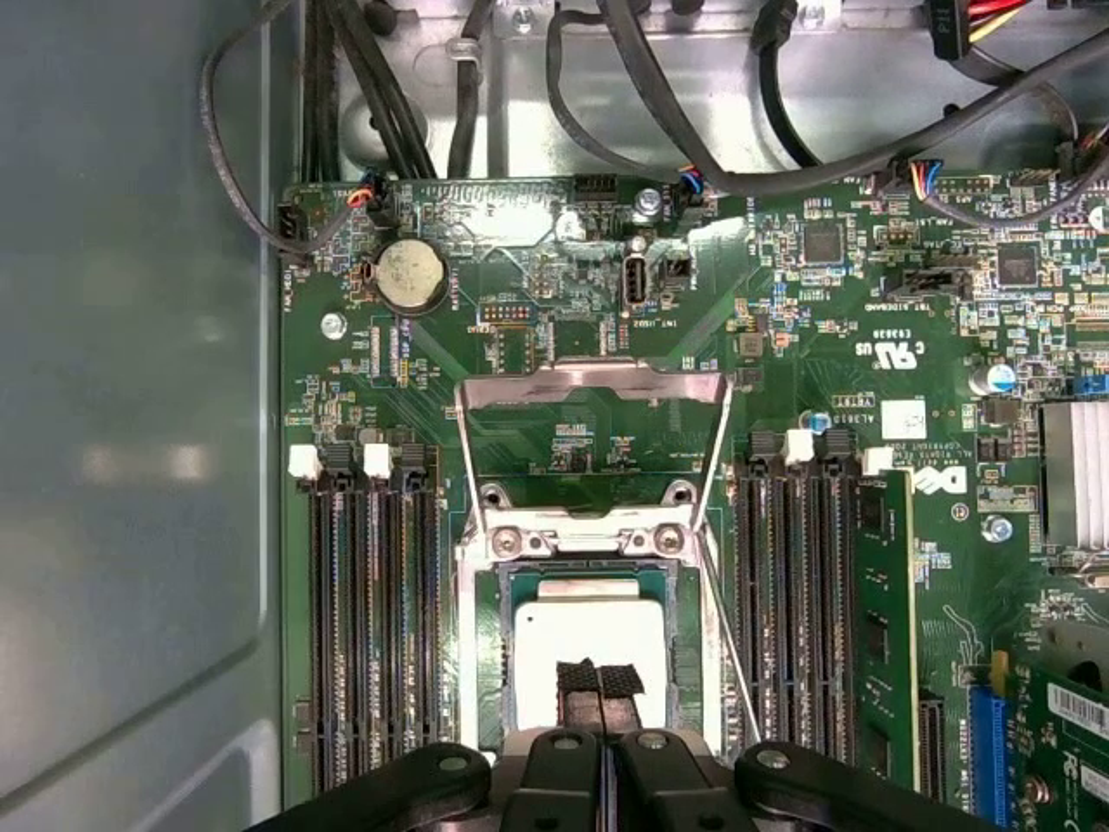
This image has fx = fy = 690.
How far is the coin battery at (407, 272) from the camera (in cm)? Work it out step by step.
Real size ≈ 2.3 cm
Opposite edges: (385, 249), (438, 303)
Apparent size = √((438 − 385)² + (303 − 249)²) = 76 px
Distance from the camera = focal length × real size ÷ apparent size = 690 × 2.3 ÷ 76 = 20.9 cm
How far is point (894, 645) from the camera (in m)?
0.173
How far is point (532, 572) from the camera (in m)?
0.197
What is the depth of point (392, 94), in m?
0.217
